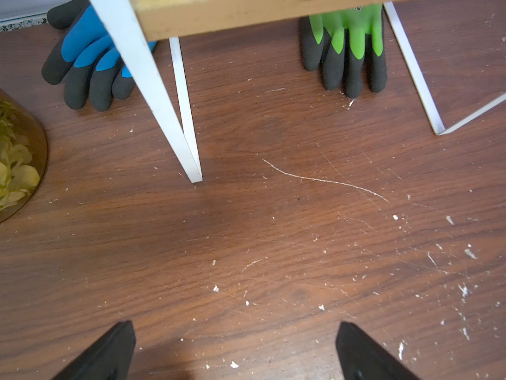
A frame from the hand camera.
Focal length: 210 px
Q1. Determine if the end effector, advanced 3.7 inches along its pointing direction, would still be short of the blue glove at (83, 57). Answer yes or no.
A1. Yes

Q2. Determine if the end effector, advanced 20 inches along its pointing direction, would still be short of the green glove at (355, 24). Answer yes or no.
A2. No

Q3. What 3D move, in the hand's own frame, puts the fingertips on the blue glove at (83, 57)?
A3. Left by 16.1 centimeters, up by 11.8 centimeters, forward by 21.5 centimeters

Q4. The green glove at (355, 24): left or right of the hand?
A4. Right

